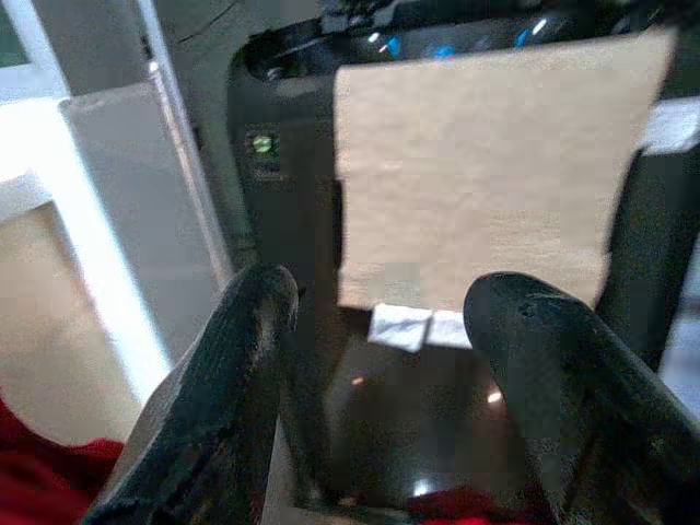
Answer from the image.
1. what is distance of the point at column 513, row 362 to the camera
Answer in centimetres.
The point at column 513, row 362 sits about 8.2 cm away.
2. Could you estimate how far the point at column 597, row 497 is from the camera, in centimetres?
6.2 cm.
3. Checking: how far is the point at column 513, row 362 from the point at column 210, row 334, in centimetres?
About 5.4 cm.
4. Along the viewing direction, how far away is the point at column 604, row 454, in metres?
Approximately 0.060 m.
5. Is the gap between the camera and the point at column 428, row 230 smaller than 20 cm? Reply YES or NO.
NO
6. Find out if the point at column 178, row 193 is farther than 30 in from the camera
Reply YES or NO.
NO
